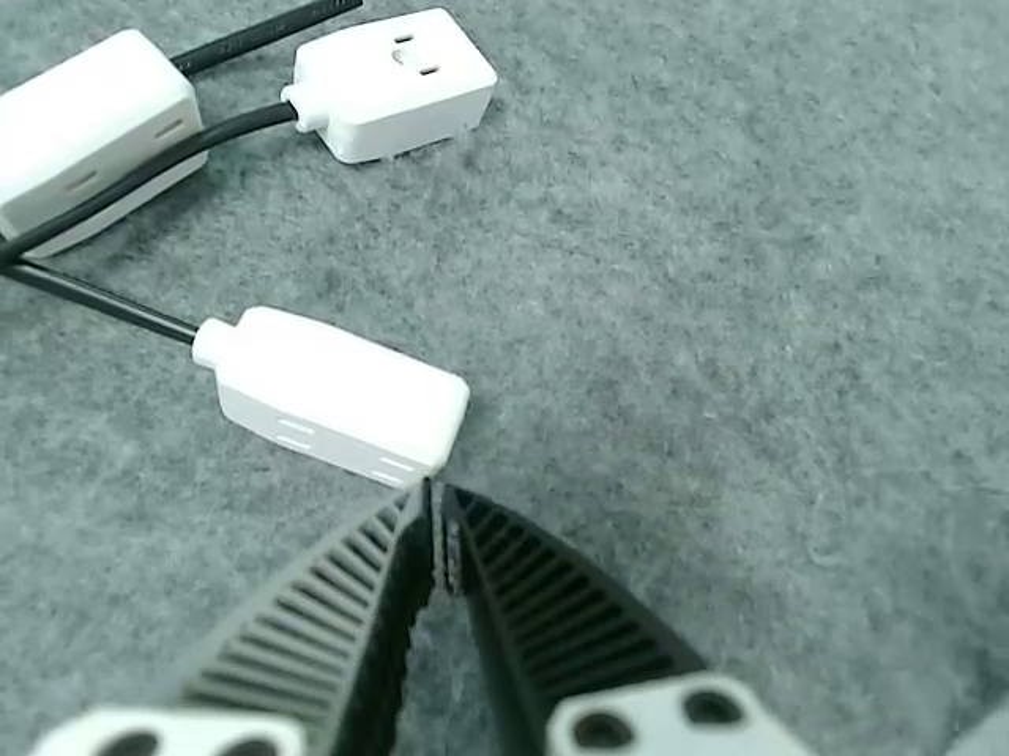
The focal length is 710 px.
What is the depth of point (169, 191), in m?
0.178
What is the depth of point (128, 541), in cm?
14.9
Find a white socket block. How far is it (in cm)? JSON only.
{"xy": [339, 392], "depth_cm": 14.4}
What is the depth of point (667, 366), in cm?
20.8
